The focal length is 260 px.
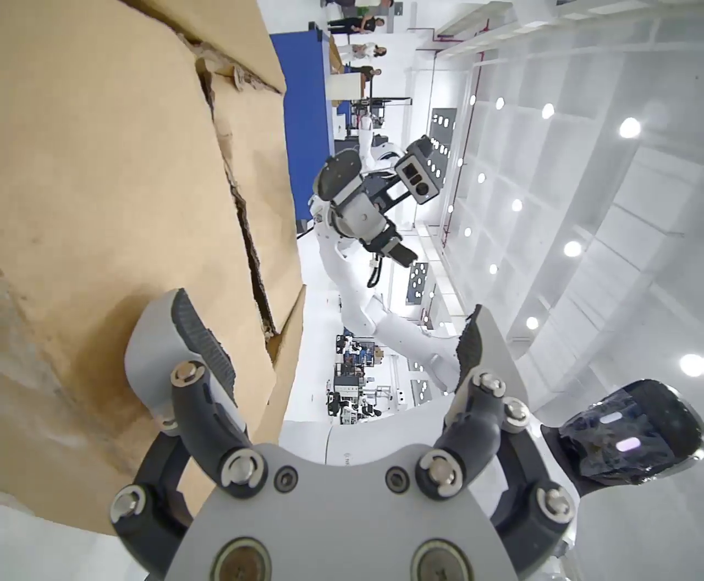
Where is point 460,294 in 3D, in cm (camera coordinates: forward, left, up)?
(757.5, -339.9, 11.0)

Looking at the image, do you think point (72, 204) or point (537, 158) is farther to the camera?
point (537, 158)

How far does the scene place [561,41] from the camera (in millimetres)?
3971

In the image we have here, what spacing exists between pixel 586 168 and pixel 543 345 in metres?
3.221

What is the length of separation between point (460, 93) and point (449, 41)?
118.2 cm

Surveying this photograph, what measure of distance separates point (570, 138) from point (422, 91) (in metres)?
3.955

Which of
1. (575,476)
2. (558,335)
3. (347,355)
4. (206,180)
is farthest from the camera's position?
(347,355)

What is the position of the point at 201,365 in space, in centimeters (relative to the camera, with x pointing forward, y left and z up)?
(7.9, 4.3, -2.1)

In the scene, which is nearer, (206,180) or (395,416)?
(206,180)

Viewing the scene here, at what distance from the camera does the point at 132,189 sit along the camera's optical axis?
0.289 feet

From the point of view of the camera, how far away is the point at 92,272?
0.074 m

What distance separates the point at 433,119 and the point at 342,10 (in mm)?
3254

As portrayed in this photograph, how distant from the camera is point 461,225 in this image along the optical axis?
24.660 ft

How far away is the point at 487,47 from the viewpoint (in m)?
5.544

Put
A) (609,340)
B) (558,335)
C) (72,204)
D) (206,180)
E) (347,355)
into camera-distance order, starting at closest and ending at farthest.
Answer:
1. (72,204)
2. (206,180)
3. (609,340)
4. (558,335)
5. (347,355)

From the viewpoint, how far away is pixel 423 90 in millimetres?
6481

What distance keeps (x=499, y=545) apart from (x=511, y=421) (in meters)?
0.037

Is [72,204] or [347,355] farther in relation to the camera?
[347,355]

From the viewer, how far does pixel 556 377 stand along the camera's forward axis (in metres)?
4.721

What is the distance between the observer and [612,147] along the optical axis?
3.601 m

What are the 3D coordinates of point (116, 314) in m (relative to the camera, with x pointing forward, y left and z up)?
(0.083, 0.074, -0.006)

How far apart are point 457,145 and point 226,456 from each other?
28.747 ft

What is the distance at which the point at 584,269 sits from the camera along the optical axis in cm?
421.2
